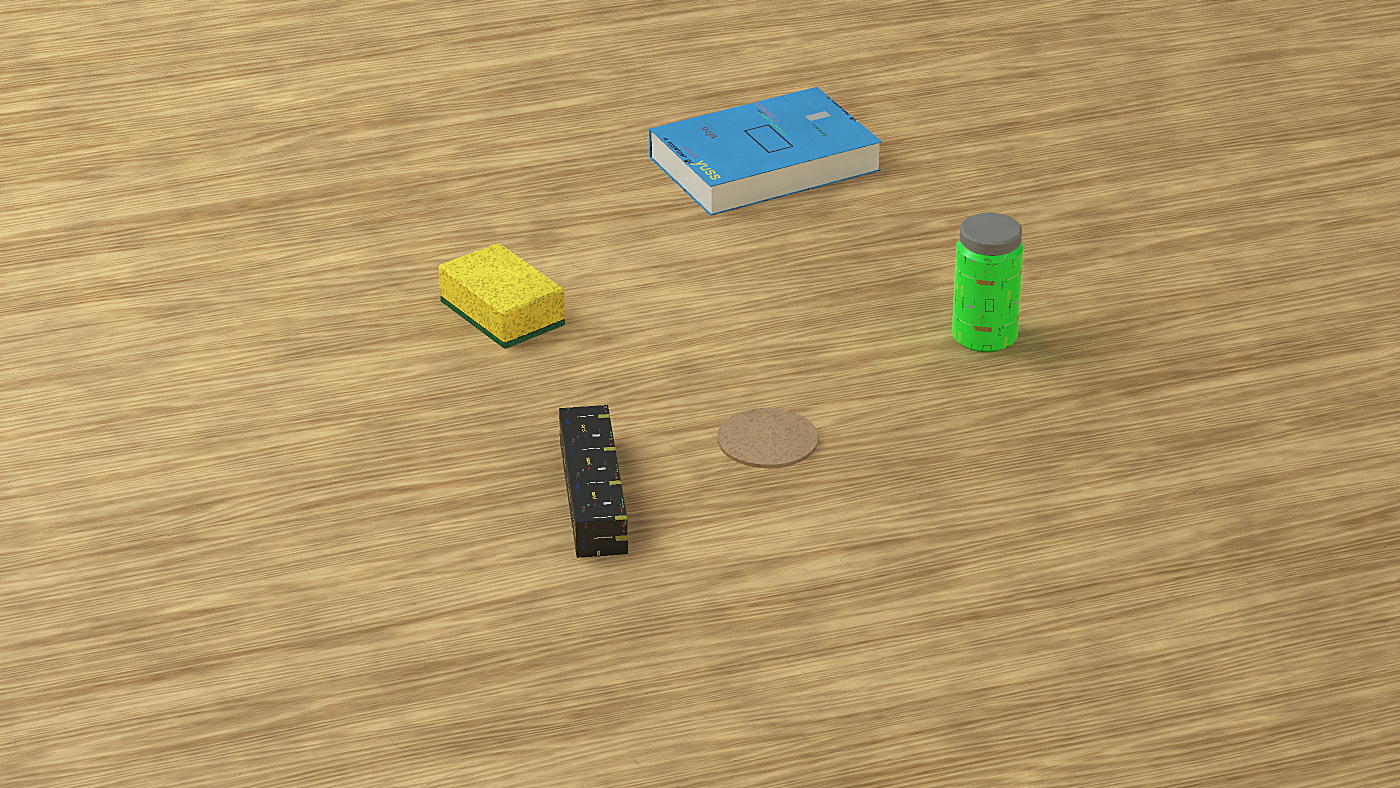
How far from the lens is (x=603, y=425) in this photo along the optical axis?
2.777 meters

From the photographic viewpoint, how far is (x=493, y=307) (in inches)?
115.71

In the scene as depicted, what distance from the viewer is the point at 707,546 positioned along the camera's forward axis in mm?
2690

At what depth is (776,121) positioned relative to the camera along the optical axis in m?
3.251

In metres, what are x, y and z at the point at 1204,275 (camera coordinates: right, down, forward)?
(0.491, -0.115, 3.062)

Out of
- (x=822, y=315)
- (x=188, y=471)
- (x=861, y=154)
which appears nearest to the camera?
(x=188, y=471)

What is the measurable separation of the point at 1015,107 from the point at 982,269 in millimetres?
502

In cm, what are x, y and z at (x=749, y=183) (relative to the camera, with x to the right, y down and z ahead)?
(5.0, -21.2, 316.3)

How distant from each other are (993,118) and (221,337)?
87.5 cm

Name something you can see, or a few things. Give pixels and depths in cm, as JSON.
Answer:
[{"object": "box", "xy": [593, 481], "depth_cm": 270.5}, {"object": "sponge", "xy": [502, 295], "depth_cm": 295.3}]

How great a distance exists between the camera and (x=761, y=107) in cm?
327.7

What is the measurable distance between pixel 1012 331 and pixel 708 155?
42.1 centimetres

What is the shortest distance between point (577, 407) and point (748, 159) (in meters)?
0.484

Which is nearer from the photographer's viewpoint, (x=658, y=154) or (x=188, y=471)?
(x=188, y=471)

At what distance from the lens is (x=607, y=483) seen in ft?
8.867

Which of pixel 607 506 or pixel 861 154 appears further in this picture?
pixel 861 154

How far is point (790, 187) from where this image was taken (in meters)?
3.191

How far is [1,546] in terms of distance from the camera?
8.827 ft
